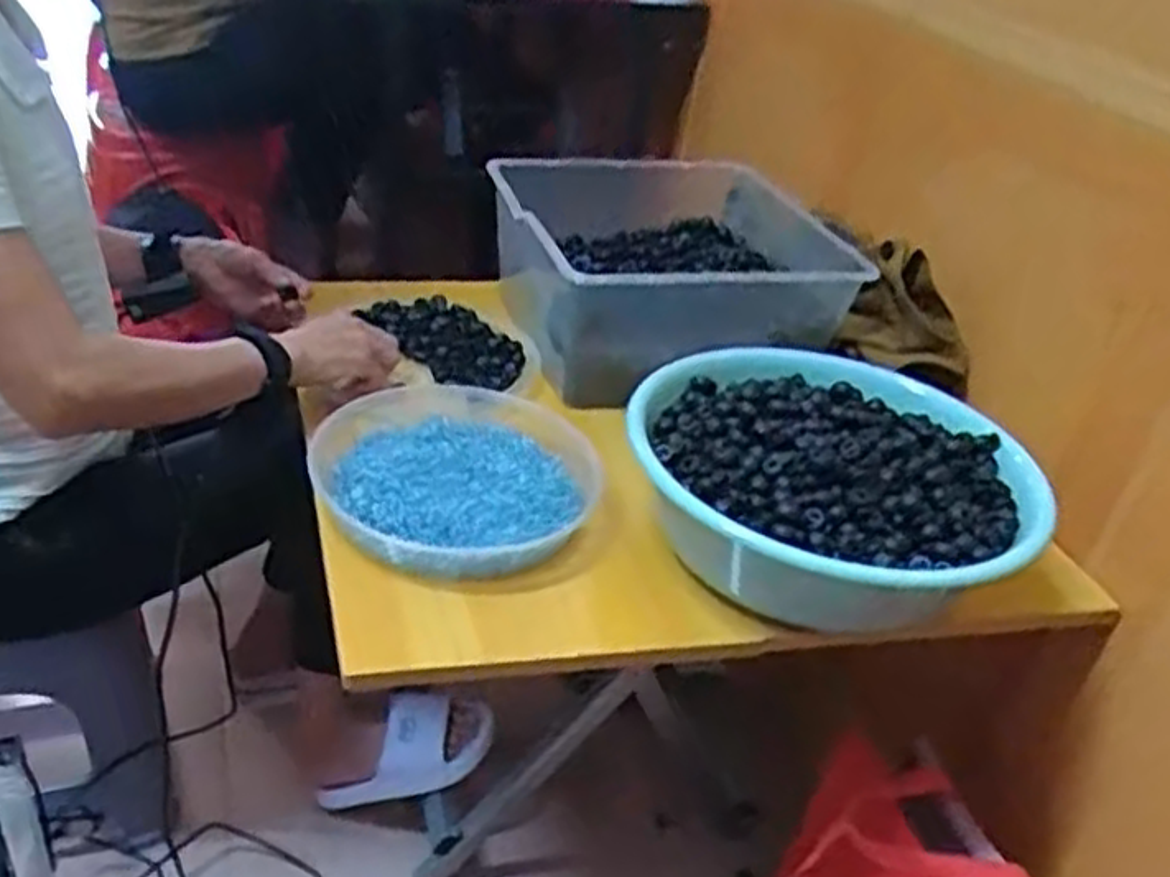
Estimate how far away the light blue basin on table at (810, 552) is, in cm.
81.0
